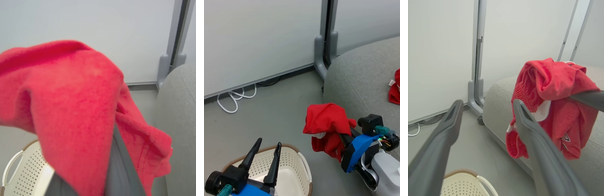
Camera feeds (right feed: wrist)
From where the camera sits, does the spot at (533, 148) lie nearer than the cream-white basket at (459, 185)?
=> Yes
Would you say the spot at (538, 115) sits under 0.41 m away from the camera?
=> Yes
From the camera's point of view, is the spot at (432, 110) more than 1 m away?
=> No
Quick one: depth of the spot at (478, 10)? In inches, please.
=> It's 26.6 in away.
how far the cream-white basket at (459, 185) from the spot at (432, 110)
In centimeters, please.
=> ~46.0 cm
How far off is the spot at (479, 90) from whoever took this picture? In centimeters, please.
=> The depth is 92.3 cm.
